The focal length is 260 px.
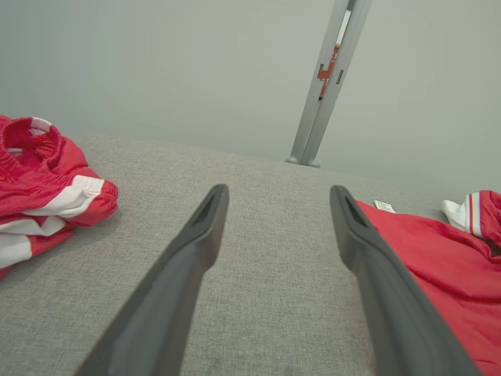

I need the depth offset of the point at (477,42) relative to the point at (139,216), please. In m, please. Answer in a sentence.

It's 0.288 meters deeper.

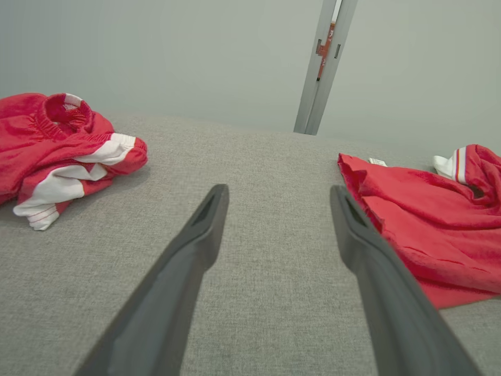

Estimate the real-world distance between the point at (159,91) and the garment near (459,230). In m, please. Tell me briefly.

Somewhere around 0.722 meters.

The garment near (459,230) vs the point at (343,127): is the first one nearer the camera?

yes

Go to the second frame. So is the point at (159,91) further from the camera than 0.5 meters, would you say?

yes

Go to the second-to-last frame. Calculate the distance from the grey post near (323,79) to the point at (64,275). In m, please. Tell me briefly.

Looks like 0.624 meters.

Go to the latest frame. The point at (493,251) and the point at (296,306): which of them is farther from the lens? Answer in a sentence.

I think the point at (493,251).

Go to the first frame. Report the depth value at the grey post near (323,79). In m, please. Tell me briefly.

About 0.613 meters from the camera.

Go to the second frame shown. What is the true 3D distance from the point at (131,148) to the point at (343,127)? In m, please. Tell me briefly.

roughly 0.647 meters

